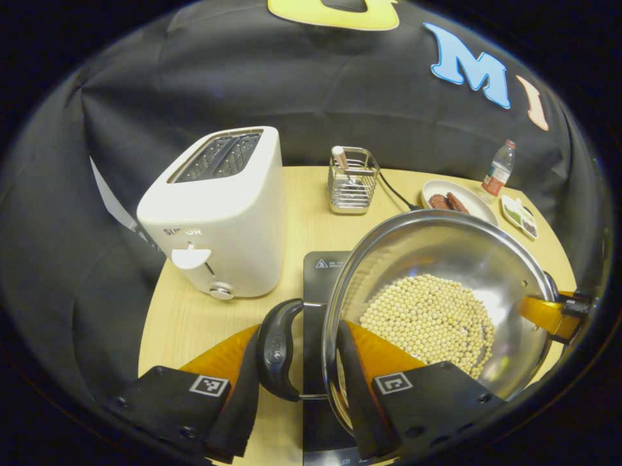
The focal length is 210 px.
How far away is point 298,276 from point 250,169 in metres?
0.178

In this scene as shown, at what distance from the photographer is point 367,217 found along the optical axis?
0.385m

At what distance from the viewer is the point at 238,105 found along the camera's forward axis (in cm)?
35.5

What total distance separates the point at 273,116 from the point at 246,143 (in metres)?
0.214

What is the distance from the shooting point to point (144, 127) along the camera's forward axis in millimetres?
334

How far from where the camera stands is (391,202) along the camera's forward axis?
1.397ft

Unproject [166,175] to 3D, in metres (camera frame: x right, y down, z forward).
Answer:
(-0.146, -0.068, 0.167)

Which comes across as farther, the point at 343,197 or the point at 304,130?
the point at 304,130

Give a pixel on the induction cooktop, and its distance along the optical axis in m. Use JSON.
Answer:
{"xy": [319, 275], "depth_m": 0.231}

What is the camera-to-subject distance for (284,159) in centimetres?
48.9

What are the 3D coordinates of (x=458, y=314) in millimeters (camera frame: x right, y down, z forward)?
(171, 104, 176)

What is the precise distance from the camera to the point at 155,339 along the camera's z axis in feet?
0.600

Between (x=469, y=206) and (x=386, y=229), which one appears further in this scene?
(x=469, y=206)

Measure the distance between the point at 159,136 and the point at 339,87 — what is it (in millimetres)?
461

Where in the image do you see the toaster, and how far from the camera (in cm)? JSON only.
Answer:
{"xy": [223, 213], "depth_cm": 13.9}

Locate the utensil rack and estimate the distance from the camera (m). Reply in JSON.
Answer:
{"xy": [351, 184], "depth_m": 0.342}

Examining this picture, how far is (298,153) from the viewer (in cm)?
47.7

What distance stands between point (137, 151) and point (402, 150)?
2.420 ft

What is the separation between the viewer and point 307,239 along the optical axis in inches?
13.21

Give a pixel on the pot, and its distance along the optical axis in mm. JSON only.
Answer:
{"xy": [440, 259], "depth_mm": 221}

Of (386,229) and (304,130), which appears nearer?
(386,229)
